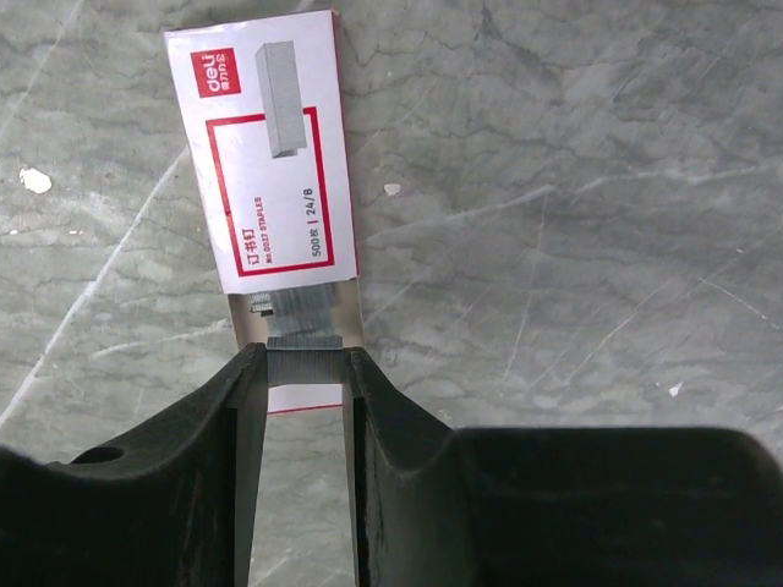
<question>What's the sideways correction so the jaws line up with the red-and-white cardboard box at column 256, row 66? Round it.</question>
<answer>left 1 cm</answer>
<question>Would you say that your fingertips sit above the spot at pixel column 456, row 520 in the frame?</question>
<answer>yes</answer>
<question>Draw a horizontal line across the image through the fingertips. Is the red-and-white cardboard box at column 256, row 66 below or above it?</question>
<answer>above</answer>
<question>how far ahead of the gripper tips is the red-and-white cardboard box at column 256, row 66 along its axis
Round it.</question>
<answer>3 cm</answer>
